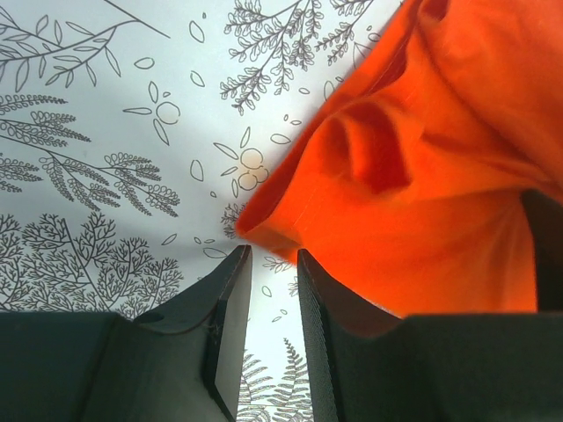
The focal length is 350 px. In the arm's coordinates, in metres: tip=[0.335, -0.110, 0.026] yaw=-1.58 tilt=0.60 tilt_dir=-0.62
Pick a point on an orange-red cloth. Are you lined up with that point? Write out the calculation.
Orange-red cloth: pixel (399, 185)
Where the gripper would land, going straight down: (266, 249)
Error right in the image: about 0.058 m
Error up in the image: about 0.028 m
Image right, in the arm's axes = (cos(yaw), sin(yaw)) = (cos(-1.58), sin(-1.58)) = (-0.009, -1.000)
Image up, in the arm's axes = (-sin(yaw), cos(yaw)) = (1.000, -0.009)
Move = error right * image right + error up * image up = 0.058 * (-0.009, -1.000) + 0.028 * (1.000, -0.009) = (0.027, -0.058) m
New position = tip + move = (0.335, -0.110) + (0.027, -0.058) = (0.362, -0.168) m
Length of the move = sqrt(0.027^2 + (-0.058)^2) = 0.064 m
Lined up (within 0.02 m)? 0.064 >= 0.02, so no
